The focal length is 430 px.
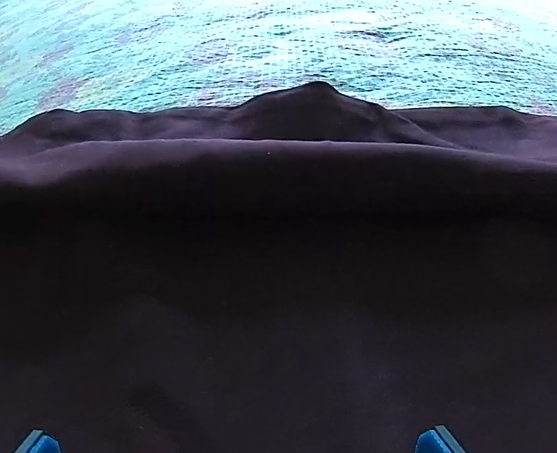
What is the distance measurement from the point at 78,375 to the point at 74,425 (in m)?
0.022

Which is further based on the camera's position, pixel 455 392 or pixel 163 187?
pixel 163 187

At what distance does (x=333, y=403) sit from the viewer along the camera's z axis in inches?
5.78

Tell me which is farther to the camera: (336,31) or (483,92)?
(336,31)

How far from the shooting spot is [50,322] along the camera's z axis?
0.572 feet

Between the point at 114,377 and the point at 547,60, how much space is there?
20.04 inches

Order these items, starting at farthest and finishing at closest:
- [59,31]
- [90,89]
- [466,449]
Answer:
[59,31] → [90,89] → [466,449]

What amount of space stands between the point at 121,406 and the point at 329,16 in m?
0.459

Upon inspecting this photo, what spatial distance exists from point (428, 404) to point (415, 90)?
254mm

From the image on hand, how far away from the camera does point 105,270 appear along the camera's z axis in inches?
7.47

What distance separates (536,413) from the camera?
138 mm

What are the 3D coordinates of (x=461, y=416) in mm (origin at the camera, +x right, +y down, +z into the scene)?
(71, 68, 140)

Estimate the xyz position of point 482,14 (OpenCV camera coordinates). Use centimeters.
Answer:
(28.1, -30.2, 49.2)

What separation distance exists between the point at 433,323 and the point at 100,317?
0.144 meters

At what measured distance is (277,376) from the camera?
0.155 metres

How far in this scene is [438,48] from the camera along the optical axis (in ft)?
1.278

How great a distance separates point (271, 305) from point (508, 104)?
275 millimetres

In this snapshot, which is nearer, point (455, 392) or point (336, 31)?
point (455, 392)

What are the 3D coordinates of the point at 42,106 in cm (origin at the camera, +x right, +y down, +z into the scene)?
(-22.1, -12.6, 36.1)

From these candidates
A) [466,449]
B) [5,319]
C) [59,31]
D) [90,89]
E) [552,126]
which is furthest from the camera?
[59,31]

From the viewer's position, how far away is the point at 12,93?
0.404 meters

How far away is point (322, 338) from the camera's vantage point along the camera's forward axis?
166 mm

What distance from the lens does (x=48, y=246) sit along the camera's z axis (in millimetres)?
201
